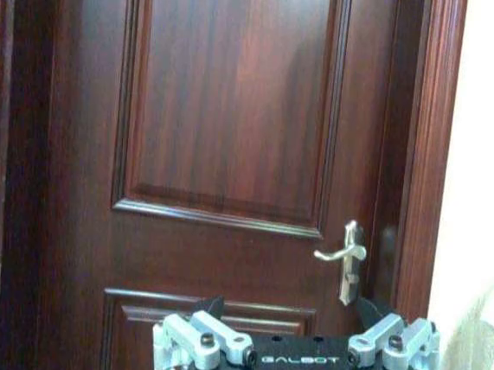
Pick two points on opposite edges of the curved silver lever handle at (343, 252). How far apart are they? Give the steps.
Actual size: about 11.7 cm
Edges: (314, 252), (366, 252)
Size in the image = 366 - 314 = 52 px
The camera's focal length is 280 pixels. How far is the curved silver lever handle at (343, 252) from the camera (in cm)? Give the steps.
Distance = focal length * actual size / size in the image = 280 * 11.7 / 52 = 63.0 cm
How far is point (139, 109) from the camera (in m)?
0.572
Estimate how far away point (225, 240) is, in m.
0.613
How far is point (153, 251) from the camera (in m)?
0.589
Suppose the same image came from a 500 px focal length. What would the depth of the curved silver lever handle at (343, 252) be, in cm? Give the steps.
Distance = focal length * actual size / size in the image = 500 * 11.7 / 52 = 112.5 cm
